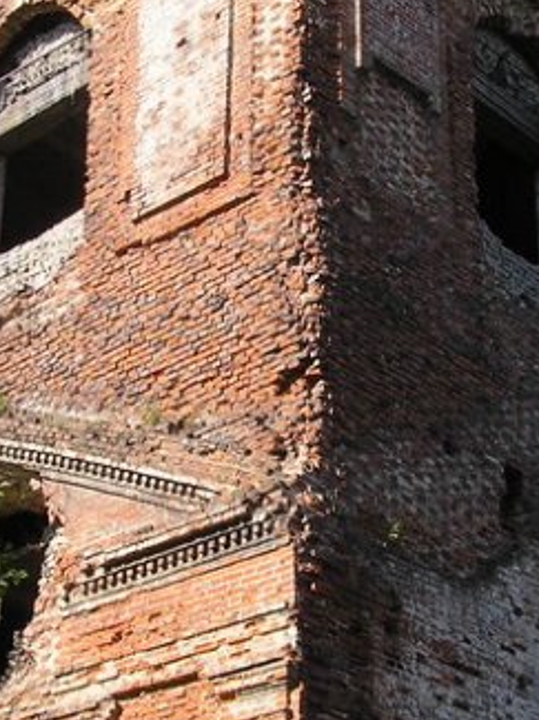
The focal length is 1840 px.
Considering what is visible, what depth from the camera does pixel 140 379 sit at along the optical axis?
1080cm

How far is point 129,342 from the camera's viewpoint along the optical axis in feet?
36.2

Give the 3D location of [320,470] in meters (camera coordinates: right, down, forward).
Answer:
(0.26, 0.57, 9.55)

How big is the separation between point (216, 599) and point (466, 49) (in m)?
4.74

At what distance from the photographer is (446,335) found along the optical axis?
1098 cm

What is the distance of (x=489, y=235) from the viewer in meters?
12.0

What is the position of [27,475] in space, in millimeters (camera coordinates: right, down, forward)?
(-1475, 704, 11205)

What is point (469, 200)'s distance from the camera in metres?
11.7

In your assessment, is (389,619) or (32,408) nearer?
(389,619)

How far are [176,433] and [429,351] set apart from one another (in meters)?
1.58

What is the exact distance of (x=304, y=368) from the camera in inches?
391

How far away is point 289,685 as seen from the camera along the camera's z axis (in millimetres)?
8864

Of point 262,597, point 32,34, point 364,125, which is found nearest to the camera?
point 262,597

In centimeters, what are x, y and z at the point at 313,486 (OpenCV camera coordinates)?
(23, 65, 947)

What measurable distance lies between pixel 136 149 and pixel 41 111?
1.66m

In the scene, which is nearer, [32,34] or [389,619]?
[389,619]

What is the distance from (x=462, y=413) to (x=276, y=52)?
2434 millimetres

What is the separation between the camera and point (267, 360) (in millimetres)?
10073

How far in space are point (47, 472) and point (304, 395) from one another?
198 cm

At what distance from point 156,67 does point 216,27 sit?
565 mm

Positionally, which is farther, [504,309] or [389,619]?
[504,309]

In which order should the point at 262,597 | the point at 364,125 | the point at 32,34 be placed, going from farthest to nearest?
1. the point at 32,34
2. the point at 364,125
3. the point at 262,597

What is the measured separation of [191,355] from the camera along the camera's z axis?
415 inches
